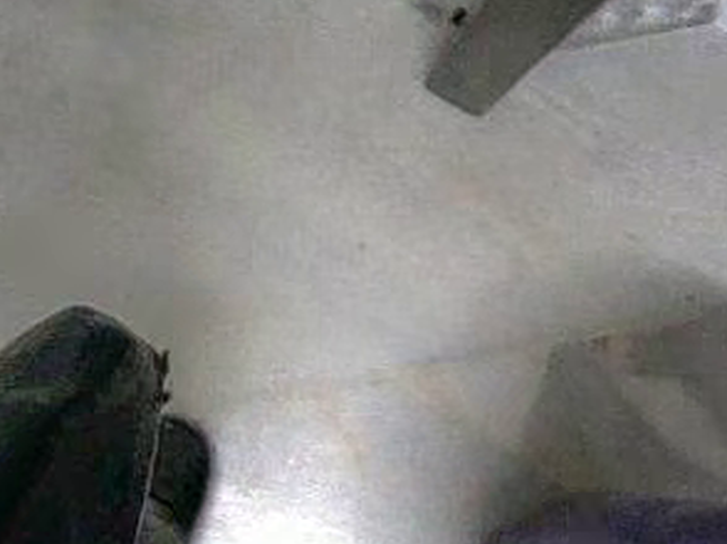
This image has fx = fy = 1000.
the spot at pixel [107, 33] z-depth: 608 millimeters
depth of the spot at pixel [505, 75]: 482 millimeters
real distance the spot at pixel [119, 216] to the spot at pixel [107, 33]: 108 millimeters
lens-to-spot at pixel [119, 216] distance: 605 millimeters
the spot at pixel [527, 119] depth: 626 millimeters
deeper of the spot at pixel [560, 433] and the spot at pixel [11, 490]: The spot at pixel [560, 433]
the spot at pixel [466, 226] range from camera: 622 millimeters
